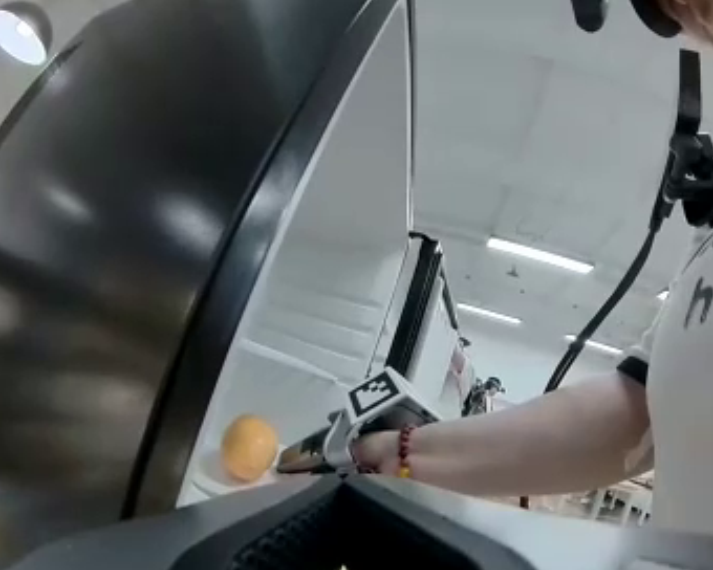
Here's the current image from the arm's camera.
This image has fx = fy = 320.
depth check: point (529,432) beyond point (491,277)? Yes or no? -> No
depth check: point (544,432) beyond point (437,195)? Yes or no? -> No
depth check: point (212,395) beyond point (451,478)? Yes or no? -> No
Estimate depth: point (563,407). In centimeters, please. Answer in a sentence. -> The camera is 23 centimetres from point (563,407).
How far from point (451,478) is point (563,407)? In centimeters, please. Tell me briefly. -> About 11 centimetres.
